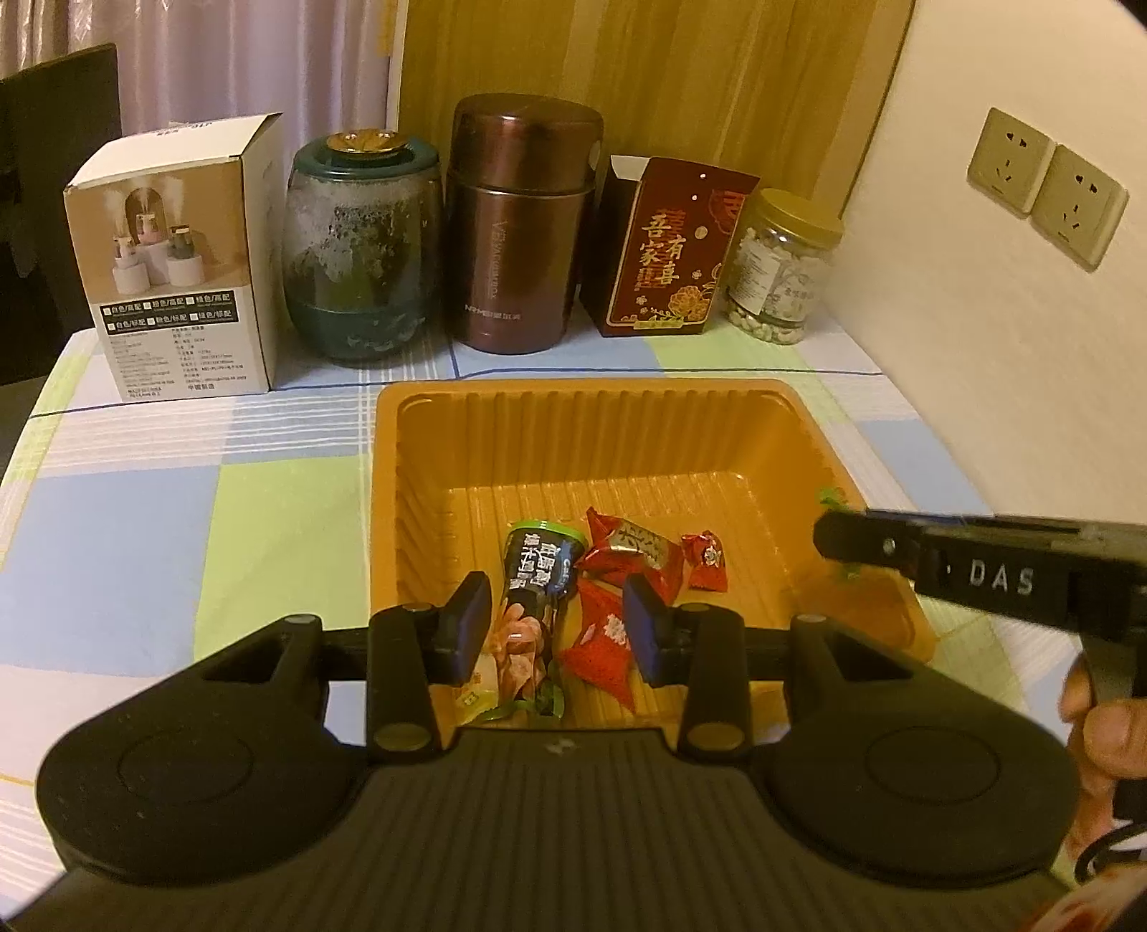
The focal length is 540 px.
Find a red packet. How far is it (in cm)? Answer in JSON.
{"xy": [702, 548], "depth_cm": 30.1}
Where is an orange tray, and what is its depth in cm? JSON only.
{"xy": [730, 457], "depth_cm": 36.3}
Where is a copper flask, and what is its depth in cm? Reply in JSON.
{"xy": [523, 153], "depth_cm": 31.9}
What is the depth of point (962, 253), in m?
0.40
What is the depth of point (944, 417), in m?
0.45
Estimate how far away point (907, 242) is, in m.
0.46
